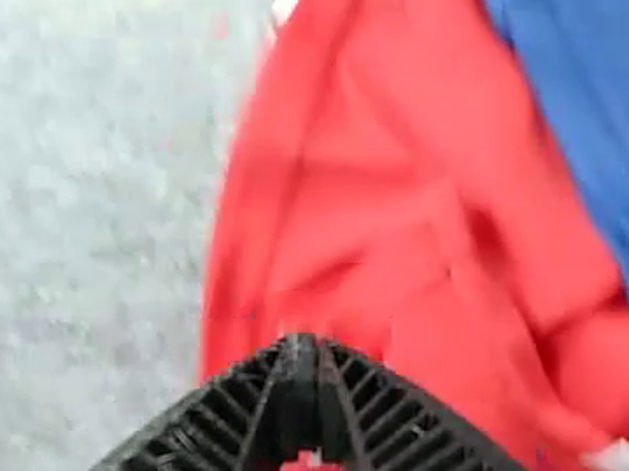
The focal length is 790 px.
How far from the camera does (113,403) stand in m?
0.266

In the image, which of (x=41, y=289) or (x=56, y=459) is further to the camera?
(x=41, y=289)

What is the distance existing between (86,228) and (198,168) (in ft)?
0.162

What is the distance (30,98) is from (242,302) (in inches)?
7.84

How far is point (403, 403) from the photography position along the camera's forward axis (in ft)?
0.349

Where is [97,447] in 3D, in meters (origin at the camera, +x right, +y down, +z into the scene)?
(-0.069, 0.068, 0.259)

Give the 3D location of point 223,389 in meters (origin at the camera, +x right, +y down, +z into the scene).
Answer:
(-0.013, 0.022, 0.114)

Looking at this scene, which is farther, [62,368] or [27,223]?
[27,223]

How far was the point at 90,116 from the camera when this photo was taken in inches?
14.09

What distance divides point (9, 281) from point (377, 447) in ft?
0.806

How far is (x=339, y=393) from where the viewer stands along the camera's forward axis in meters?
0.111

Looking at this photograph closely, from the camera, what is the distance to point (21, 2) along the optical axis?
0.427 metres

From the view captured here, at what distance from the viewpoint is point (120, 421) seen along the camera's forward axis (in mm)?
262

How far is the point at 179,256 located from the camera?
0.295 m

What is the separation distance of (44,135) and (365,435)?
0.293 metres

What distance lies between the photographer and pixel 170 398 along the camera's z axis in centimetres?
26.2

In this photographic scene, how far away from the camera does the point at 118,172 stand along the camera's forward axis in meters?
0.332

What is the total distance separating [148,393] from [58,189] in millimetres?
112

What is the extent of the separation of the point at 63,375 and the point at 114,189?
8.2 cm

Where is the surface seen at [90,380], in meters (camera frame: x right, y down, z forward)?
(-0.076, 0.049, 0.274)
